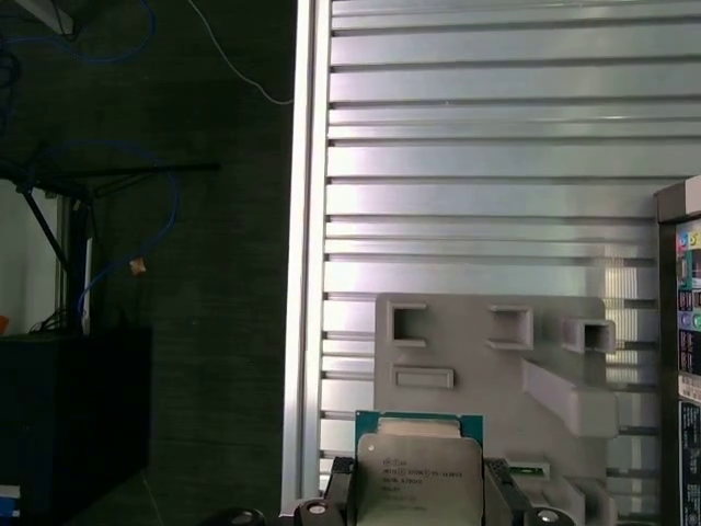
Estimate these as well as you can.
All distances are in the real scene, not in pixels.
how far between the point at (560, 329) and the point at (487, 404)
9.9 centimetres
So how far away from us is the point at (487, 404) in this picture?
41.2 centimetres
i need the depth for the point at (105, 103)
138.6 centimetres
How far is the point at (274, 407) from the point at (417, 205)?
99.6 centimetres
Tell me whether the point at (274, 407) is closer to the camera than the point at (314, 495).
Nope
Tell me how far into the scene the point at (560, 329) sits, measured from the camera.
40.9 centimetres
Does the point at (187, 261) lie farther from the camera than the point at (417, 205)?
Yep
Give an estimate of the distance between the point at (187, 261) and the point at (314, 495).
104.2 centimetres
